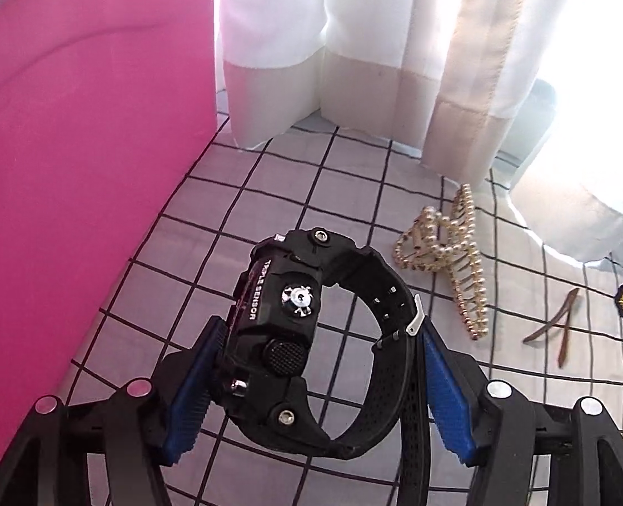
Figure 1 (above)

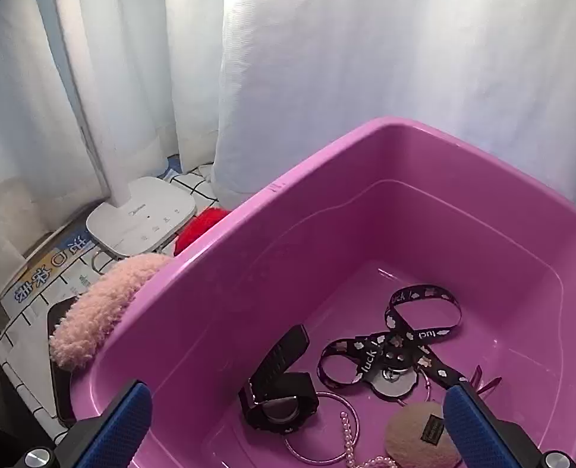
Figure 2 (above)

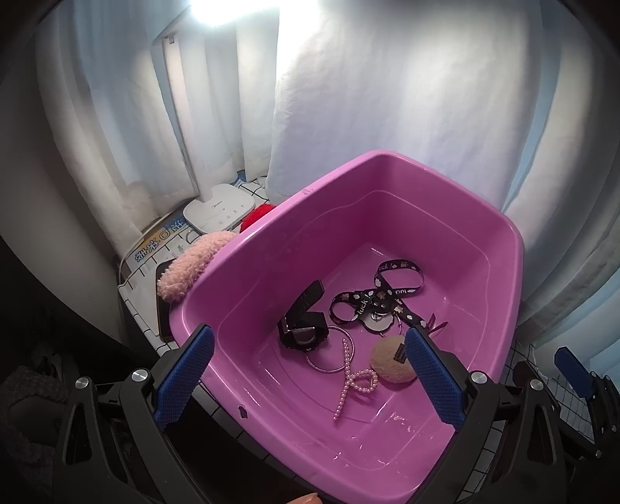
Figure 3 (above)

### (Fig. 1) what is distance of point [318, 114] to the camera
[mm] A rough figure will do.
~284 mm

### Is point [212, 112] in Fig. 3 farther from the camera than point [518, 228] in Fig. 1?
yes

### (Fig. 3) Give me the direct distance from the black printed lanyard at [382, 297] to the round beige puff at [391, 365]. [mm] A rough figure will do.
~120 mm

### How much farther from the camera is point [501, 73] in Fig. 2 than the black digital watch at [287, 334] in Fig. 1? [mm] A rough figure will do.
161 mm

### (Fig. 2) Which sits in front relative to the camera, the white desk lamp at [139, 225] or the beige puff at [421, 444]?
the beige puff

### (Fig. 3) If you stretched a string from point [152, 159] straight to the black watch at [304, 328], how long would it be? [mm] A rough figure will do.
~424 mm

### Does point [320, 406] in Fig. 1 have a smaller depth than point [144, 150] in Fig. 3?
yes

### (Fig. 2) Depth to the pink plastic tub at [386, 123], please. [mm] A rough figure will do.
~320 mm

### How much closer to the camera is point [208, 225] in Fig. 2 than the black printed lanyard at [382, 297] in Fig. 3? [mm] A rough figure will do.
96 mm

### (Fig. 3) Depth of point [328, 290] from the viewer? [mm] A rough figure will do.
~381 mm

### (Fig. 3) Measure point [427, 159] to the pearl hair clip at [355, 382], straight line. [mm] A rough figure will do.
~337 mm

